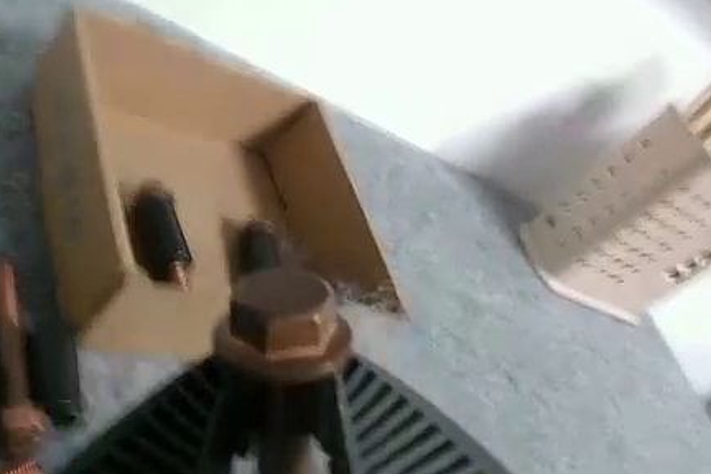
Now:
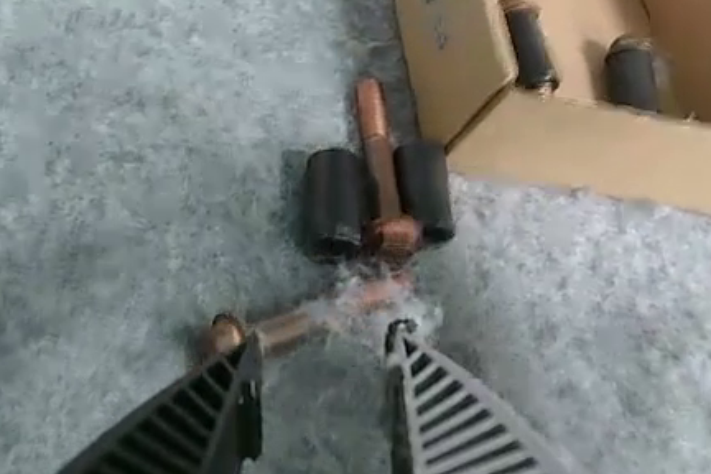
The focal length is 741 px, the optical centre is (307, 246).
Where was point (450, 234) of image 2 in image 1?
[81, 419]
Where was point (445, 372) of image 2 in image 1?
out of view
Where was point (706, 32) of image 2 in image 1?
[320, 215]
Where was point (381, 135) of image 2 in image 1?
[12, 322]
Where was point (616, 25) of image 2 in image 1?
[251, 204]
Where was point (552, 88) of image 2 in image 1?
[184, 266]
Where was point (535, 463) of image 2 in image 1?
on the gripper
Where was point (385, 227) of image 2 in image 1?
[11, 423]
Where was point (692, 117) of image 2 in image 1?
hidden
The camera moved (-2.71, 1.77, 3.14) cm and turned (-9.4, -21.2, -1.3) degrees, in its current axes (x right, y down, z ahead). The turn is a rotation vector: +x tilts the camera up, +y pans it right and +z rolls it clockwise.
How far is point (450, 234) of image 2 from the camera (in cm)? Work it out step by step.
Match in image 1: (81, 419)
Lens distortion: small
Corrected for the turn = (81, 419) rotated by (9.4, 21.2, 1.3) degrees = (362, 287)
Shift in x = 362 - 450 = -88 px
Pixels from centre = 362 - 307 = 55 px
Depth = (focal length * move right - pixels from centre * move ahead) / shift = (741 * (-2.71) - 55 * 3.14) / (-88) = (-2008.11 - 172.7) / (-88) = -2180.81 / (-88) = 24.8 cm
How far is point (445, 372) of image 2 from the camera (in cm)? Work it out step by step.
Match in image 1: out of view, so can't triangulate
Depth by eye: about 12.5 cm
